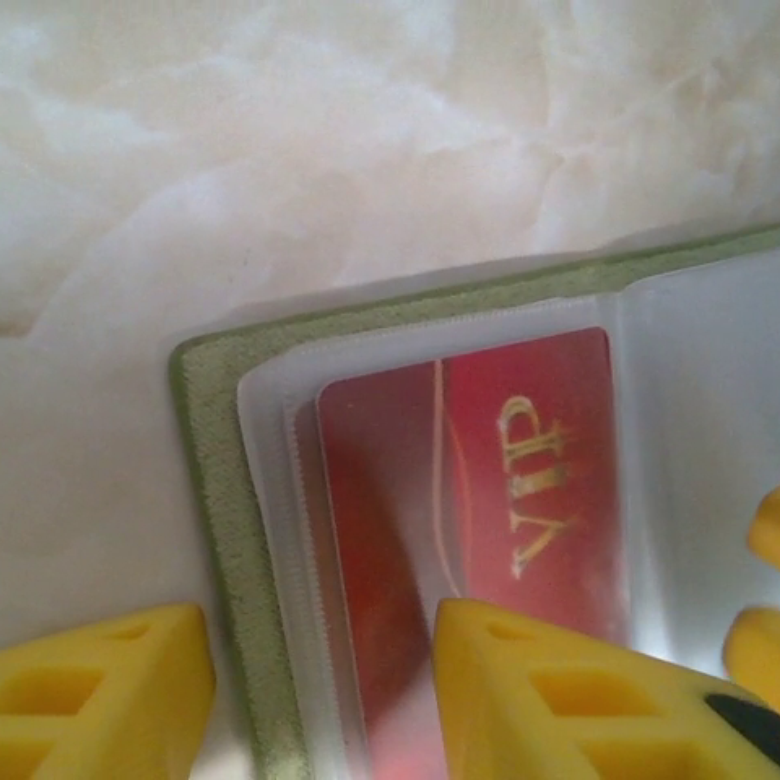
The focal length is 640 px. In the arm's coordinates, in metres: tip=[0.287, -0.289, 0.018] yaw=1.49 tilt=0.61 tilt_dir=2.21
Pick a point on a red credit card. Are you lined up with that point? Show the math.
Red credit card: pixel (483, 472)
Spot straight below the gripper: (312, 626)
Offset right in the image ≈ 0.030 m
Offset up in the image ≈ 0.022 m
Image right, in the arm's axes = (cos(yaw), sin(yaw)) = (cos(1.49), sin(1.49)) = (0.081, 0.997)
Image up, in the arm's axes = (-sin(yaw), cos(yaw)) = (-0.997, 0.081)
Move = offset right · image right + offset up · image up = 0.030 · (0.081, 0.997) + 0.022 · (-0.997, 0.081) = (-0.020, 0.032) m
New position = tip + move = (0.287, -0.289) + (-0.020, 0.032) = (0.267, -0.257) m
Distance to move = √((-0.020)² + 0.032²) = 0.038 m
Lined up (within 0.02 m)? 0.038 ≥ 0.02, so no
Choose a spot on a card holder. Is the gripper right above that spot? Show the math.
Card holder: pixel (216, 488)
Spot straight below the gripper: (312, 626)
Offset right in the image ≈ -0.013 m
Offset up in the image ≈ 0.022 m
Image right, in the arm's axes = (cos(yaw), sin(yaw)) = (cos(1.49), sin(1.49)) = (0.081, 0.997)
Image up, in the arm's axes = (-sin(yaw), cos(yaw)) = (-0.997, 0.081)
Move = offset right · image right + offset up · image up = -0.013 · (0.081, 0.997) + 0.022 · (-0.997, 0.081) = (-0.023, -0.011) m
New position = tip + move = (0.287, -0.289) + (-0.023, -0.011) = (0.264, -0.300) m
Distance to move = √((-0.023)² + (-0.011)²) = 0.025 m
Lined up (within 0.02 m)? 0.025 ≥ 0.02, so no
